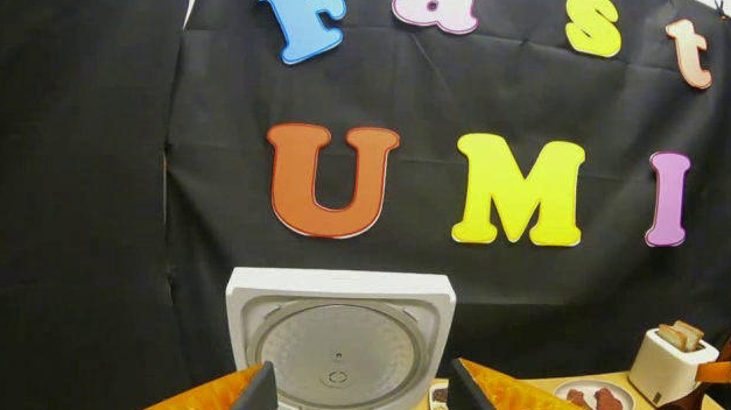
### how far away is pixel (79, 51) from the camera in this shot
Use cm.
54.0 centimetres

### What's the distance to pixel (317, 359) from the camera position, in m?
0.374 metres

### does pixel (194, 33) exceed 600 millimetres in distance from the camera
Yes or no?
Yes

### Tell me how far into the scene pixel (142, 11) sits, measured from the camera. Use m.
0.672 metres

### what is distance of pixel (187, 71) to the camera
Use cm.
85.7 centimetres

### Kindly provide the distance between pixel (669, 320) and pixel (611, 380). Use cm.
27.3 centimetres

